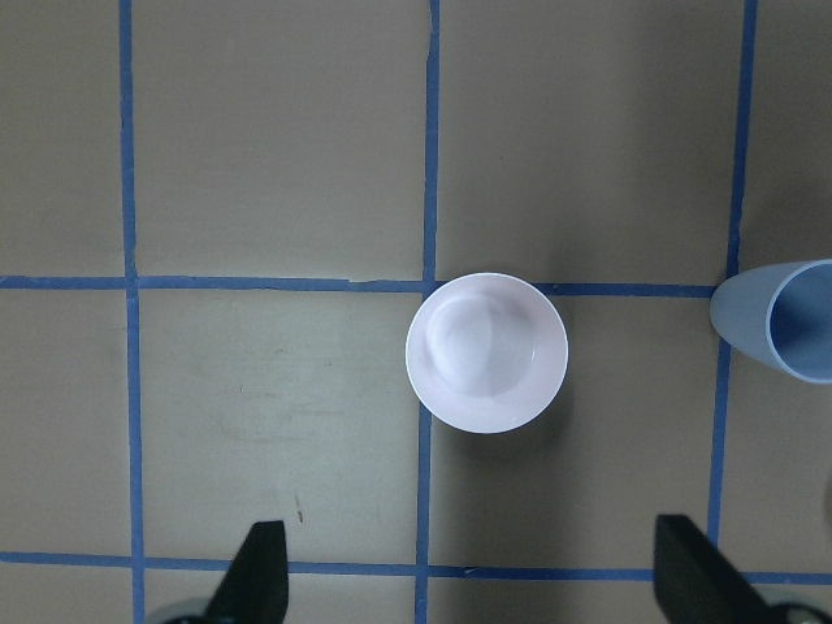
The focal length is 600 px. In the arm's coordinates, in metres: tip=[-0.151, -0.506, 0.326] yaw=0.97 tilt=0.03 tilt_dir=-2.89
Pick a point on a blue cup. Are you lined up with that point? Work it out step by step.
Blue cup: at (767, 324)
Where the gripper would land: (444, 350)
Error right in the picture ≈ 0.204 m
Error up in the picture ≈ 0.030 m
Picture right, in the arm's axes = (cos(yaw), sin(yaw)) = (cos(0.97), sin(0.97)) = (0.565, 0.825)
Picture up, in the arm's axes = (-sin(yaw), cos(yaw)) = (-0.825, 0.565)
Move = error right · picture right + error up · picture up = 0.204 · (0.565, 0.825) + 0.030 · (-0.825, 0.565) = (0.091, 0.185) m
Goal = tip + move = (-0.151, -0.506) + (0.091, 0.185) = (-0.060, -0.321) m
Distance to move = √(0.091² + 0.185²) = 0.206 m
Lined up (within 0.02 m)? 0.206 ≥ 0.02, so no
